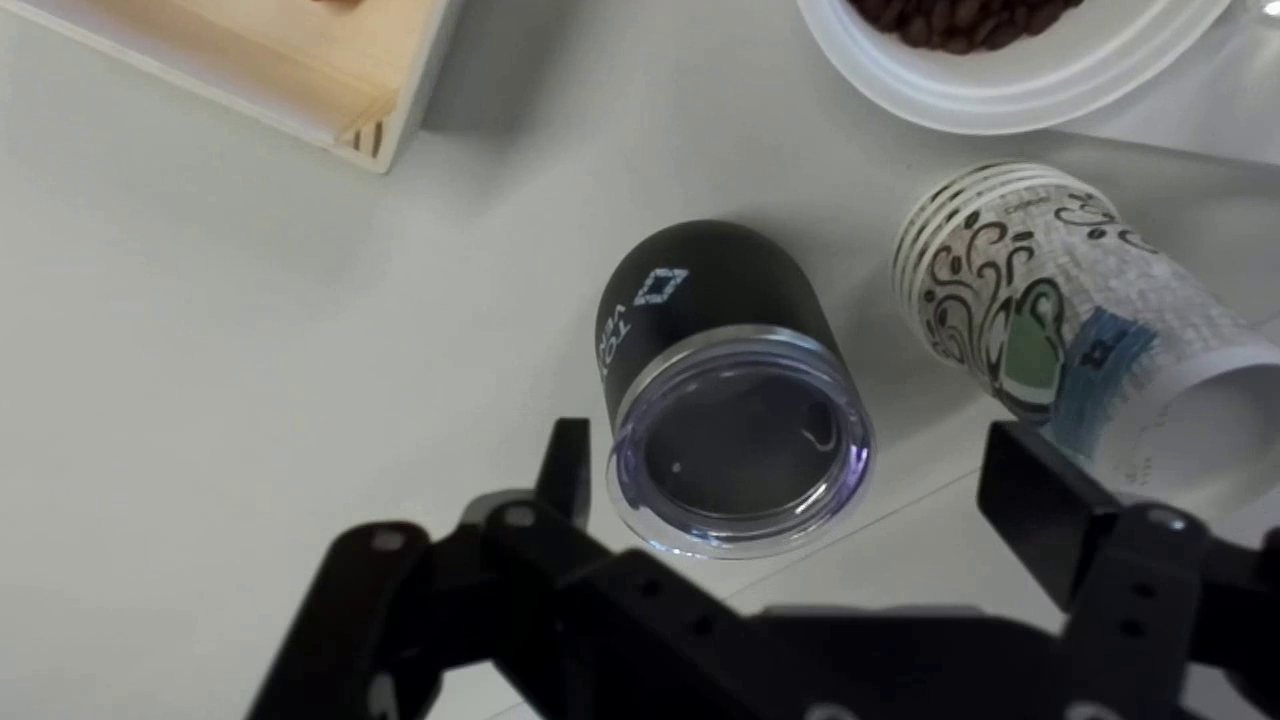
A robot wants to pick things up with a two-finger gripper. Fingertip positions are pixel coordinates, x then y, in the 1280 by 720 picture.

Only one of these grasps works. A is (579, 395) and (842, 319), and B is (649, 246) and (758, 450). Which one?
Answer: A

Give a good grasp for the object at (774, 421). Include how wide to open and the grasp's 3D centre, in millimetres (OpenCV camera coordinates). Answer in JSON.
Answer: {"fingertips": [[583, 405], [842, 326]], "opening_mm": 90, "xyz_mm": [22, 1, 244]}

